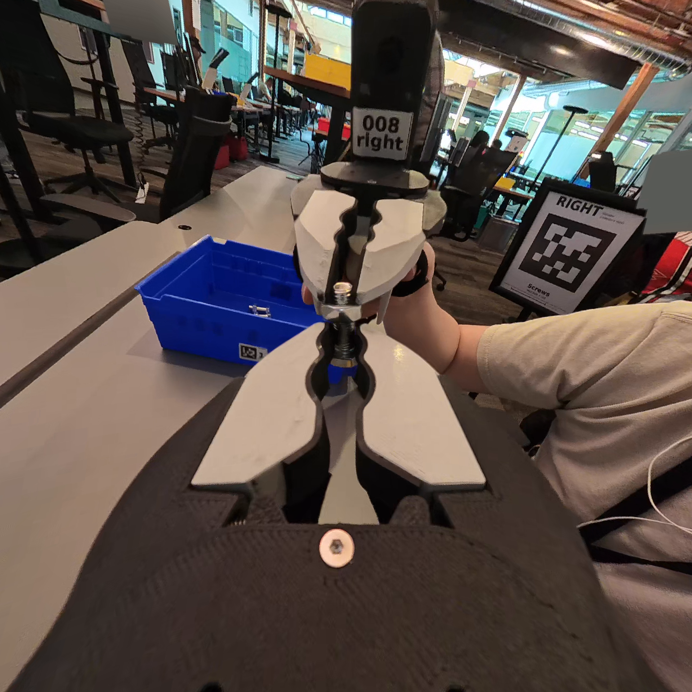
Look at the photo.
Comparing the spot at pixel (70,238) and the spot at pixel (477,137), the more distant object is the spot at pixel (477,137).
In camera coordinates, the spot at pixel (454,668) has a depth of 1.5 in.
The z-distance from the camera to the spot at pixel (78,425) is 12.3 in.
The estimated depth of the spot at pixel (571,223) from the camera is 27.7 in.
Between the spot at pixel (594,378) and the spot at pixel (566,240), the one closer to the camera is the spot at pixel (594,378).
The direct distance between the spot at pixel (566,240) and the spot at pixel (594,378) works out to 22.5 in.
